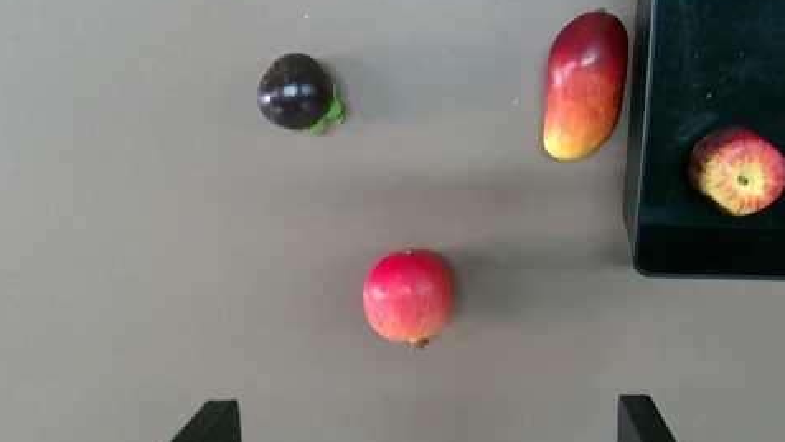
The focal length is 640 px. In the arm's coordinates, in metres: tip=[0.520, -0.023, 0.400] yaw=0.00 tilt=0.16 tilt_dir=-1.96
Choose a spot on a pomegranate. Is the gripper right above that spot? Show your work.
Pomegranate: at (411, 296)
Spot straight below the gripper: (489, 133)
Offset right in the picture ≈ -0.062 m
Offset up in the picture ≈ -0.121 m
Picture right, in the arm's axes = (cos(yaw), sin(yaw)) = (cos(0.00), sin(0.00)) = (1.000, 0.000)
Picture up, in the arm's axes = (-sin(yaw), cos(yaw)) = (0.000, 1.000)
Move = offset right * picture right + offset up * picture up = -0.062 * (1.000, 0.000) + (-0.121) * (0.000, 1.000) = (-0.062, -0.121) m
Target = tip + move = (0.520, -0.023) + (-0.062, -0.121) = (0.458, -0.144) m
Distance to move = sqrt((-0.062)^2 + (-0.121)^2) = 0.136 m
Lined up (within 0.02 m)? 0.136 >= 0.02, so no
